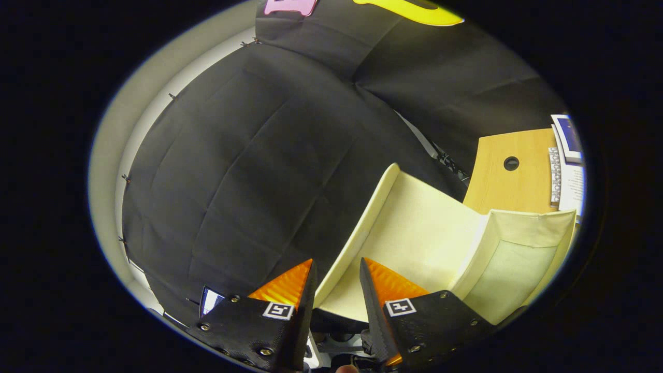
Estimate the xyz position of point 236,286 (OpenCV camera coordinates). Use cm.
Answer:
(-45.6, 48.6, 55.9)

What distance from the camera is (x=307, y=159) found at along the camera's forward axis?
63.9 cm

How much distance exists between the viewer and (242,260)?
57.3 centimetres

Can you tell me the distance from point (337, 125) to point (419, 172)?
1.501 ft

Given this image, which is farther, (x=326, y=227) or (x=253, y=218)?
(x=326, y=227)

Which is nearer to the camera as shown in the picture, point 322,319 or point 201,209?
point 201,209

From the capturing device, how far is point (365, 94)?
67.5 cm

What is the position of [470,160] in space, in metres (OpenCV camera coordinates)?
(0.654, -0.187, 0.637)

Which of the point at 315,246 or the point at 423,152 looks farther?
the point at 423,152

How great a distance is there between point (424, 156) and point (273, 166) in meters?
0.709

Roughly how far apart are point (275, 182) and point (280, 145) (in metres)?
0.165

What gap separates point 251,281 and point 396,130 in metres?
1.027

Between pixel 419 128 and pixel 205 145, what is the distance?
0.993 m

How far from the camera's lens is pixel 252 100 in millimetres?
554

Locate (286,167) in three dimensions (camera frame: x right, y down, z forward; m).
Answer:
(-0.195, -0.115, 0.620)

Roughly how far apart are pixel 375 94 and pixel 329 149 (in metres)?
0.411

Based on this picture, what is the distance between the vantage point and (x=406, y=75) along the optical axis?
0.457 meters

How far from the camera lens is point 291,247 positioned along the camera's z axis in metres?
0.636

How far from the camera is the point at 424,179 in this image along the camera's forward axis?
765 mm

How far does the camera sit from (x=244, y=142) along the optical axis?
0.564m

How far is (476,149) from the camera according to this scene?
537 millimetres
